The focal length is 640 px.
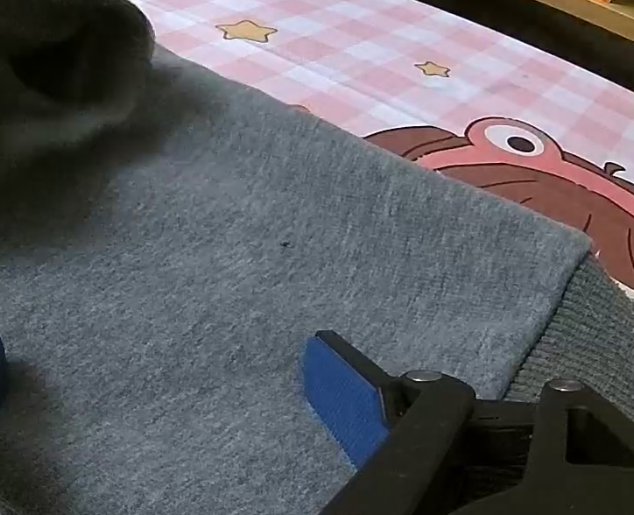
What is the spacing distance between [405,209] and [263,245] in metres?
0.04

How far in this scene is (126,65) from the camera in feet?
0.67

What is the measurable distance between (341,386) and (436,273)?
0.144 feet

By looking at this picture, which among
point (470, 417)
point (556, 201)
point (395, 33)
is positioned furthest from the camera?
point (395, 33)

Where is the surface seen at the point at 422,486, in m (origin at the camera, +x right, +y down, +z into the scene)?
(0.013, 0.026, 0.072)

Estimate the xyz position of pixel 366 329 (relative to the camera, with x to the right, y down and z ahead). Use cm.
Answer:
(1.2, 1.7, 15.3)

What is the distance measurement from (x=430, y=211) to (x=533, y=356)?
5.1cm

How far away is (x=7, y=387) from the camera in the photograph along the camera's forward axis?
0.13 metres

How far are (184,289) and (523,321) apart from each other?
0.08 m

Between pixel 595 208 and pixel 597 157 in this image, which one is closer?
pixel 595 208

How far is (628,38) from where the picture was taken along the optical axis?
40.8cm

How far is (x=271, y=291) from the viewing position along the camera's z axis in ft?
0.54

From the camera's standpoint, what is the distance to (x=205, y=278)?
0.541 feet

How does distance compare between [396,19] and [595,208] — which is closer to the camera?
[595,208]

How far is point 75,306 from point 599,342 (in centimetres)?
12.1

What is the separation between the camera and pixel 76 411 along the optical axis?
13.0cm

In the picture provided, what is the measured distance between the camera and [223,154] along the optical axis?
0.667ft

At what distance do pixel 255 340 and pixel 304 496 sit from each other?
43mm

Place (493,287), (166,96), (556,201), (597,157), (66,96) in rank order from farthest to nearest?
1. (597,157)
2. (556,201)
3. (166,96)
4. (66,96)
5. (493,287)

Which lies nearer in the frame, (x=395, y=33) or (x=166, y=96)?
(x=166, y=96)

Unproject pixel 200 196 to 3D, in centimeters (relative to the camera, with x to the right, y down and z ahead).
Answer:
(-3.4, -1.8, 18.9)

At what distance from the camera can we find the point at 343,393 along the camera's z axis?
0.405 ft

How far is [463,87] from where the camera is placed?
13.38 inches
